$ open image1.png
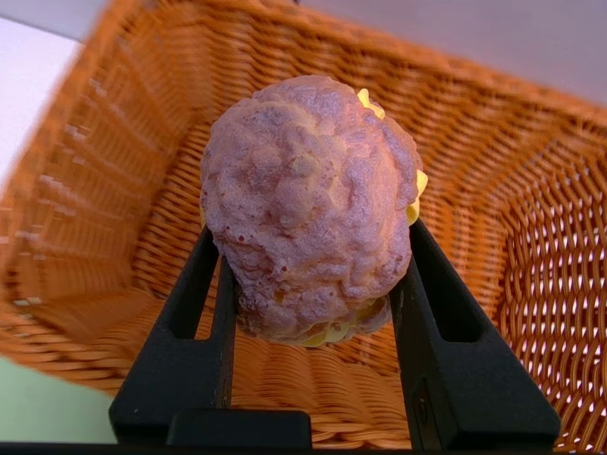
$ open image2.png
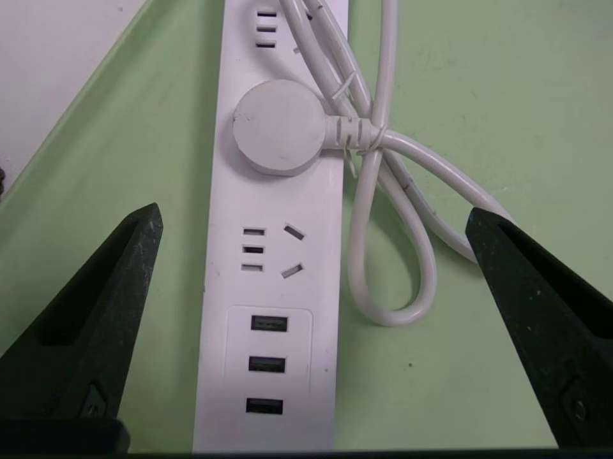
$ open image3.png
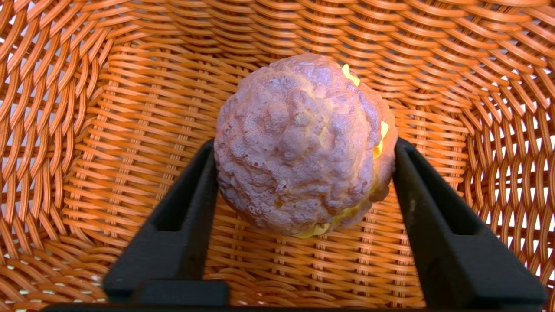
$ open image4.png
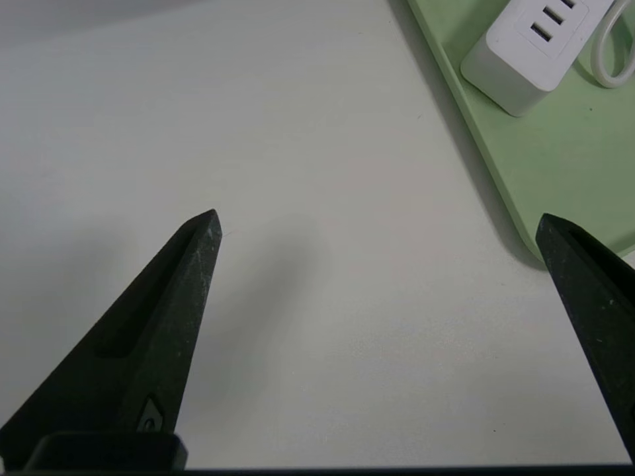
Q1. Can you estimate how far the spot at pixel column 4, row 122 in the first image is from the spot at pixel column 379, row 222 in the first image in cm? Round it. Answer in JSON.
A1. {"estimate_cm": 28}

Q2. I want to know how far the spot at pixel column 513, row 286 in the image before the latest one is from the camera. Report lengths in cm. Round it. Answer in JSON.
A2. {"estimate_cm": 6}

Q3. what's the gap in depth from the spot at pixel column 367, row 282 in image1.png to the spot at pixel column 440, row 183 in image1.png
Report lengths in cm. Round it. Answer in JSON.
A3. {"estimate_cm": 20}

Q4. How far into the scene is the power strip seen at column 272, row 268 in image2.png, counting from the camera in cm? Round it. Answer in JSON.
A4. {"estimate_cm": 15}

